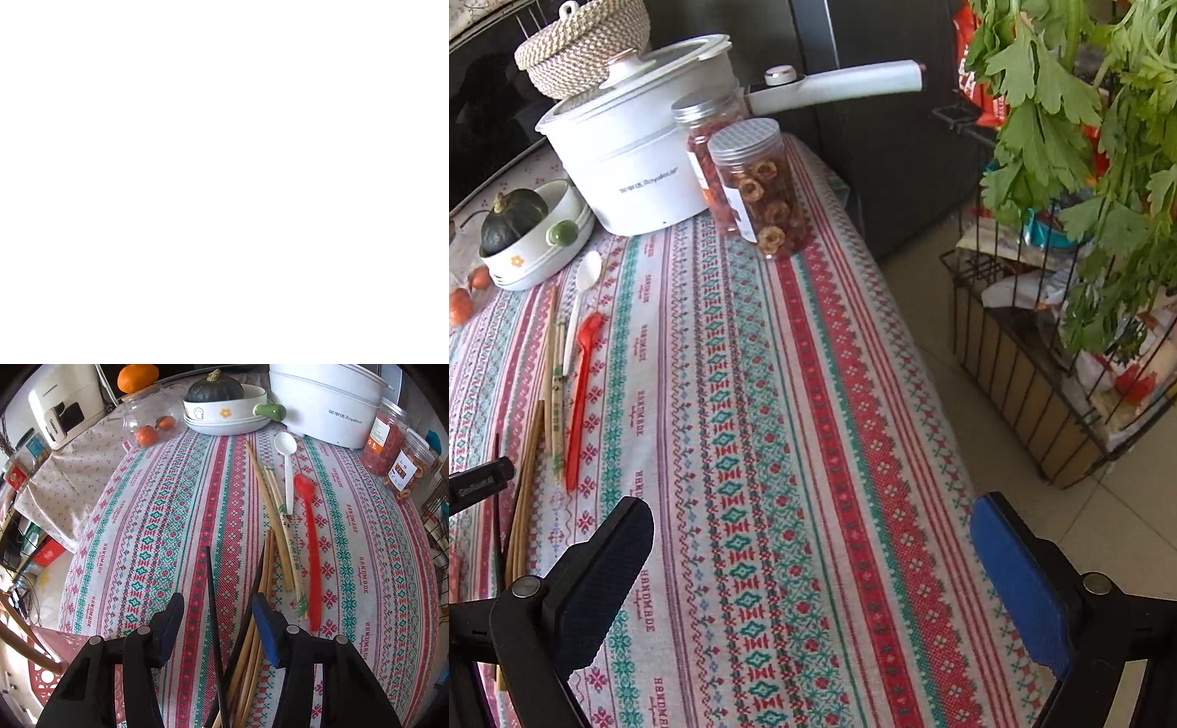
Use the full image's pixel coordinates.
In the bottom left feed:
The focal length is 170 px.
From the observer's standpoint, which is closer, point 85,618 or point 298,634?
point 298,634

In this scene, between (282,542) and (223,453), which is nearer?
(282,542)

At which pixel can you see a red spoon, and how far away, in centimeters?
(313,543), 15.7 centimeters

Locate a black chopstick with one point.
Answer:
(212,602)

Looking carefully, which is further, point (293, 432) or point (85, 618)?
point (293, 432)

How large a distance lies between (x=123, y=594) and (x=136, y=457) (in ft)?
0.870

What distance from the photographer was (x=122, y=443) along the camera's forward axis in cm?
37.7

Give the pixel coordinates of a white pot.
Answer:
[325, 400]

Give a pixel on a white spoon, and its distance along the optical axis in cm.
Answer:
[288, 476], 18.7 cm

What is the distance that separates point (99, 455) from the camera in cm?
36.9

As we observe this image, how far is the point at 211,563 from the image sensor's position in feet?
0.543

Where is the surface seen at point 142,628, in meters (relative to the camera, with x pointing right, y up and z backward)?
(-0.040, -0.039, -0.077)

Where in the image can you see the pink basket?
[53, 661]

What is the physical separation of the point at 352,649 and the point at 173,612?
101mm

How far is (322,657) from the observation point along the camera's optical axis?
0.061m

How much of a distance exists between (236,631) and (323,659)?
0.087 m

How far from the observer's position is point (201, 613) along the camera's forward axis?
0.149m

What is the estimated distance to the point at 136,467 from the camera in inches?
10.08

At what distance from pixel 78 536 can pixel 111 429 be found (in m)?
0.373

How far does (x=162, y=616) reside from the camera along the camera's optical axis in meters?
0.089

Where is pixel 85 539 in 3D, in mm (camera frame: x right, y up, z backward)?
(-210, 21, -209)

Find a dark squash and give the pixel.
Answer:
[215,389]

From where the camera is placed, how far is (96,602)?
0.166m
